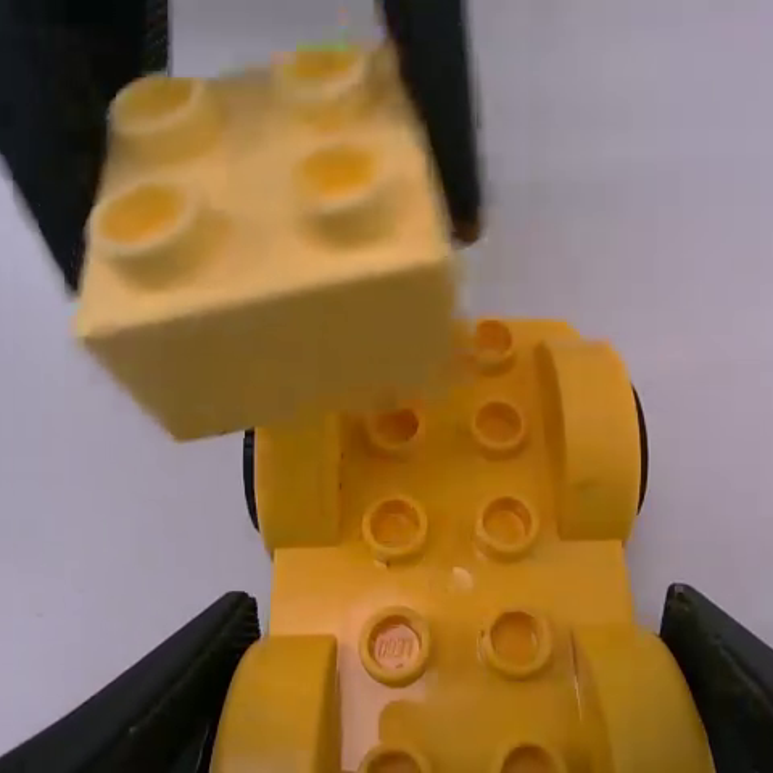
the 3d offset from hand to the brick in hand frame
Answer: Head 17 mm left, 61 mm up and 16 mm back.
